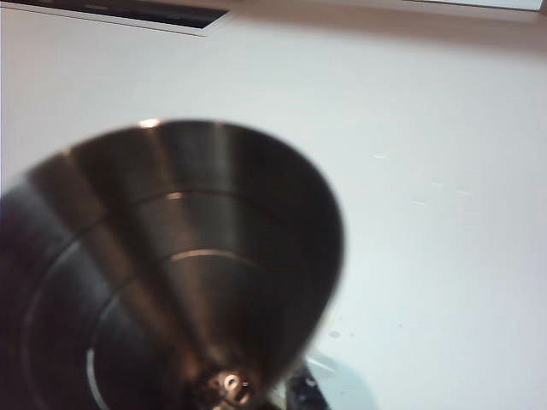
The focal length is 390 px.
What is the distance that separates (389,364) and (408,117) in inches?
6.95

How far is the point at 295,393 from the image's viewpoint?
8.1 centimetres

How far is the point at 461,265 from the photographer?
182 millimetres

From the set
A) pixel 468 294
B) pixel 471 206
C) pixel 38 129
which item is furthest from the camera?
pixel 38 129

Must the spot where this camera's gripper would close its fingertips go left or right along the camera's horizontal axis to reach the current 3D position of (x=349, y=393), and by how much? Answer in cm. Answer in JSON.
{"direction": "right", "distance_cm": 3.5}

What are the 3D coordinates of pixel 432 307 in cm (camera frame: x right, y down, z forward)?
(6.6, 4.4, 16.8)

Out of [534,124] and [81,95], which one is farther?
[81,95]

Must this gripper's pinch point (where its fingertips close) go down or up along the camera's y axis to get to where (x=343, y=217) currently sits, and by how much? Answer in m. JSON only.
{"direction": "up", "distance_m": 0.030}

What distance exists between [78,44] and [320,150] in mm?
306

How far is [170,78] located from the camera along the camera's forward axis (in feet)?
1.104

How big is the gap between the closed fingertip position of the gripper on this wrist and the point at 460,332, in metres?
0.105

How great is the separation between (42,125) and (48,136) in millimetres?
19

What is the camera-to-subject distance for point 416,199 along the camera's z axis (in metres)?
0.214

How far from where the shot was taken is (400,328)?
0.162 meters

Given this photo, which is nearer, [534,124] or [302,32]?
[534,124]

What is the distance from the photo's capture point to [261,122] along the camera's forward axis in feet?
0.917

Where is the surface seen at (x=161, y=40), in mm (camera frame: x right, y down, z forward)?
(-119, -166, 397)

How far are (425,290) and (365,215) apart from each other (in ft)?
0.166

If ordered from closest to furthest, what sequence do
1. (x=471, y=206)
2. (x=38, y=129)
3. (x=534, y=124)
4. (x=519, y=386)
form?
(x=519, y=386), (x=471, y=206), (x=534, y=124), (x=38, y=129)

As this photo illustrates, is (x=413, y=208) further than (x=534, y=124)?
No

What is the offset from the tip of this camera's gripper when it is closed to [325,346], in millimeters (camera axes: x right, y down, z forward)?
(28, 21, 63)

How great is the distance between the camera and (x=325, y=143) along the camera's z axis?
0.839ft

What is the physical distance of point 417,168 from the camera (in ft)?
0.761

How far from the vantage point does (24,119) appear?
303 mm

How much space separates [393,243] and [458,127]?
0.114m

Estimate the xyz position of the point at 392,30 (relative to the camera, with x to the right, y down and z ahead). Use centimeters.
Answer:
(11.0, -16.7, 37.6)
